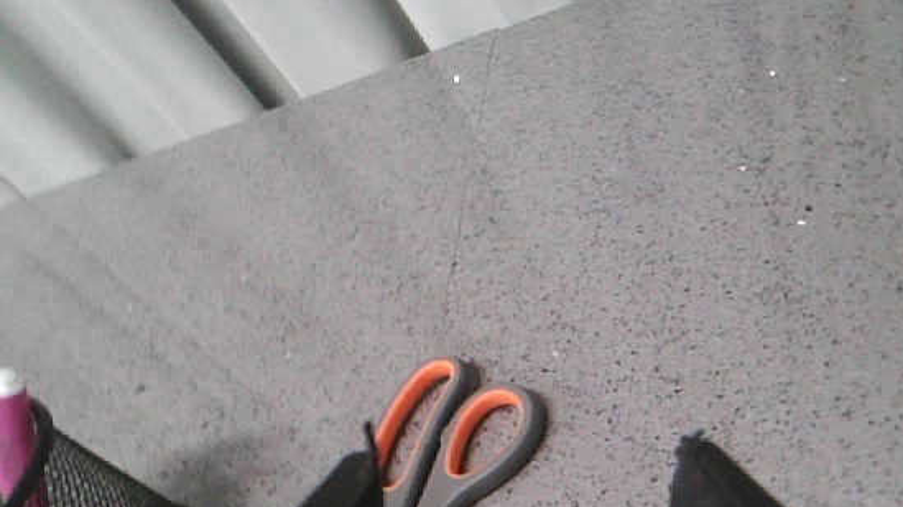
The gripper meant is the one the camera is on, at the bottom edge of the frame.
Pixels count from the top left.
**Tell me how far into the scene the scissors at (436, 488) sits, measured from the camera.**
approx. 32.2 centimeters

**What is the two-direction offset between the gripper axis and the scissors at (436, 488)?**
left 3.6 centimeters, down 11.8 centimeters

